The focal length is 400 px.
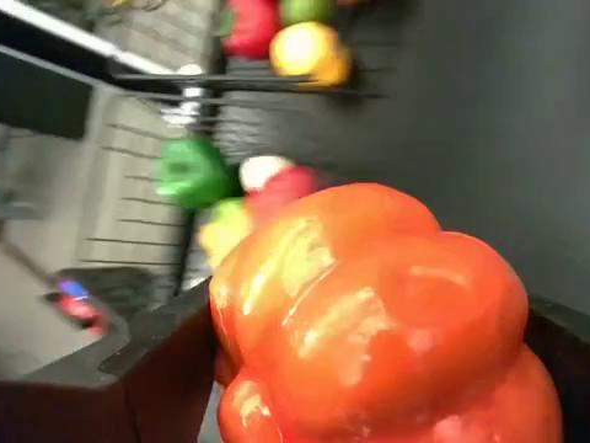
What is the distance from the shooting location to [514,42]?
30.4 centimetres

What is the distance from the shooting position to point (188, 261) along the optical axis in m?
0.525

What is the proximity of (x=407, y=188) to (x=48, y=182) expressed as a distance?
3.181 metres

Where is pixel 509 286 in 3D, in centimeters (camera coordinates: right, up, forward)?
(3.9, -1.2, 7.0)

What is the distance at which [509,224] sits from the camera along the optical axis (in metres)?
0.293

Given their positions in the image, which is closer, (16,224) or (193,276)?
(193,276)

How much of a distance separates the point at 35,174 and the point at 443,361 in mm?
3598

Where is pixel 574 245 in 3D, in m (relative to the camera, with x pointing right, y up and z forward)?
(0.197, -0.017, 0.265)

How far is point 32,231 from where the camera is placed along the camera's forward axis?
9.878 ft

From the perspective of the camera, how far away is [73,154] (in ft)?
8.997

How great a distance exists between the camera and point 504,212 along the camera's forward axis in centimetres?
29.6

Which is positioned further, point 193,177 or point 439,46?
point 193,177

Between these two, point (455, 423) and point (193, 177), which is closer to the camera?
point (455, 423)

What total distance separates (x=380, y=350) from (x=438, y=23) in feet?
1.189

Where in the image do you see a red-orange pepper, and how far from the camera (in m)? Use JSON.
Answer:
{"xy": [374, 326], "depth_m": 0.063}

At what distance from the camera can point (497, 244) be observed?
0.298 metres

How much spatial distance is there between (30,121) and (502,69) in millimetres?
2717

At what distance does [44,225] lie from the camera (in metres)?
2.897
